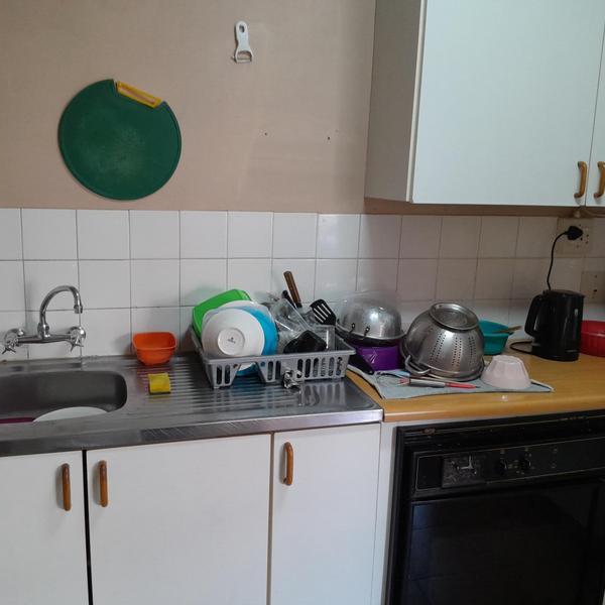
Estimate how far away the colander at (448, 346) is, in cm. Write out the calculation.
Endpoints: (401, 342), (483, 342)
Physical size: about 24.2 cm
Size in pixels = 483 - 401 = 82 px
Focal length: about 610 px
Distance = focal length * physical size / size in pixels = 610 * 24.2 / 82 = 180.0 cm
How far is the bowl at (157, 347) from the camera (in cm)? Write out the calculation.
Endpoints: (131, 345), (176, 345)
Physical size: about 13.8 cm
Size in pixels = 176 - 131 = 45 px
Distance = focal length * physical size / size in pixels = 610 * 13.8 / 45 = 187.1 cm
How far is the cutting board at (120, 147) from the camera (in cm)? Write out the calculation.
Endpoints: (57, 139), (182, 139)
Physical size: about 36.5 cm
Size in pixels = 182 - 57 = 125 px
Distance = focal length * physical size / size in pixels = 610 * 36.5 / 125 = 178.1 cm
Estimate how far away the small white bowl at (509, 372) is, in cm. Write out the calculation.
Endpoints: (482, 375), (529, 375)
Physical size: about 13.4 cm
Size in pixels = 529 - 482 = 47 px
Distance = focal length * physical size / size in pixels = 610 * 13.4 / 47 = 173.9 cm
